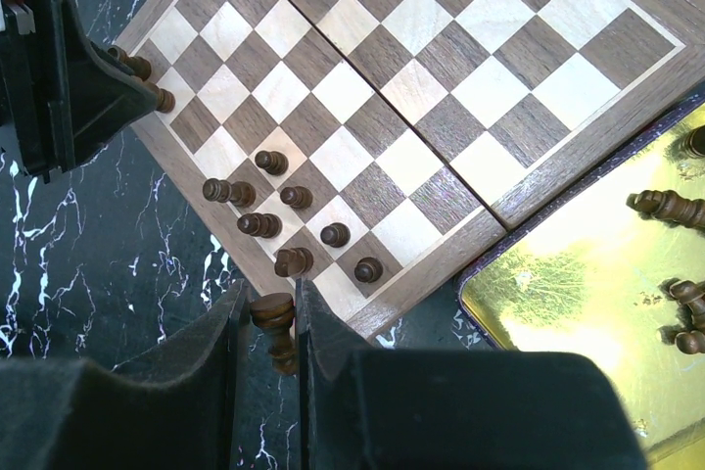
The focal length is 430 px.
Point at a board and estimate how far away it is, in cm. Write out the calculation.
Position in the image: (271, 93)
Endpoints: (208, 227), (364, 81)
Span in the image = √((364 − 208)² + (227 − 81)²) = 214 px
Physical span ≈ 14.1 cm
Distance = focal length × physical span ÷ span in the image = 430 × 14.1 ÷ 214 = 28.3 cm
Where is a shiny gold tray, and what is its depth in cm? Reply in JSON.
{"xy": [563, 293], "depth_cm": 24.9}
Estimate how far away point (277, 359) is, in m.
0.146
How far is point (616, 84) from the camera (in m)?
0.220
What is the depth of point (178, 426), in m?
0.053
